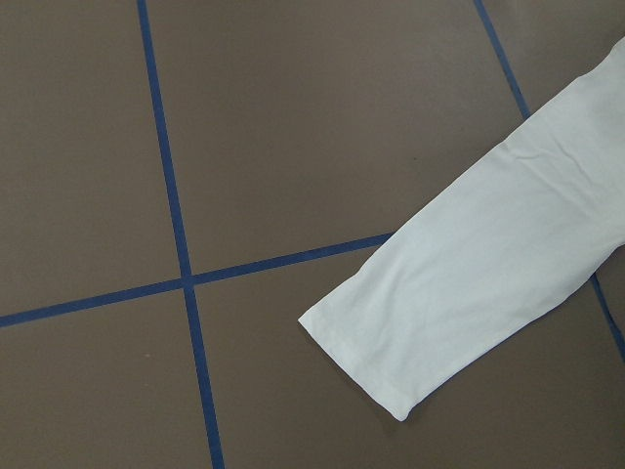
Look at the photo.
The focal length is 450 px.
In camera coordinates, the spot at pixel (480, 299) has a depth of 17.7 inches.
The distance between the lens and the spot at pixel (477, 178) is 19.2 inches.
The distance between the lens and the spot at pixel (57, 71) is 19.3 inches.
